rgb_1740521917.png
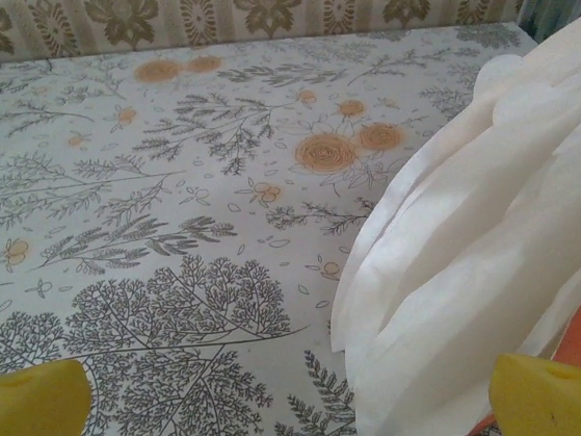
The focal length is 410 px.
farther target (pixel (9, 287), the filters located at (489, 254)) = pixel (9, 287)
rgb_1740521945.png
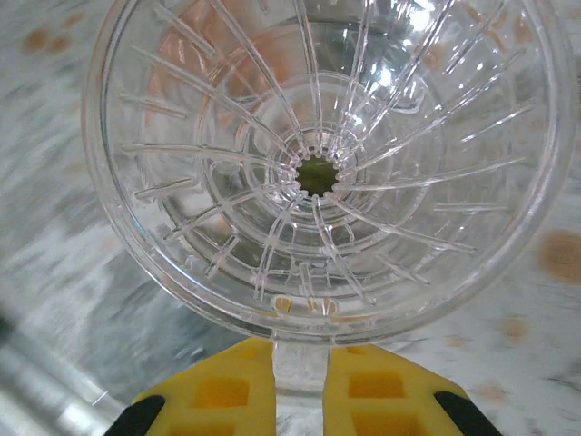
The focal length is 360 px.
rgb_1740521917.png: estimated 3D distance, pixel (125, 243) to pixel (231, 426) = 12 centimetres
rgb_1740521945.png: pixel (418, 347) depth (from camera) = 26 centimetres
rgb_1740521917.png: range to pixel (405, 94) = 32 centimetres
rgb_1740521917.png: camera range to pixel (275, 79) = 34 centimetres
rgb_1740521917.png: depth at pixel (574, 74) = 12 centimetres
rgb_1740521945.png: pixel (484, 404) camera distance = 24 centimetres
